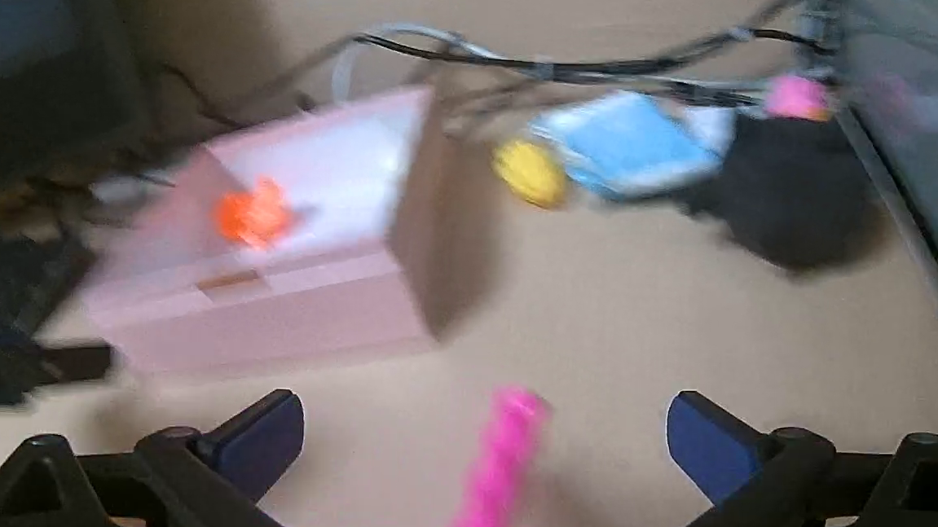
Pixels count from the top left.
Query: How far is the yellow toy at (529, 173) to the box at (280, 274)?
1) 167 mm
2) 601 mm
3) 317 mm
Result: 1)
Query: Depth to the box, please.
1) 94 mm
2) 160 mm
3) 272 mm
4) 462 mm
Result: 3)
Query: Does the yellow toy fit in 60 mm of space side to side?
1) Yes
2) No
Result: 1)
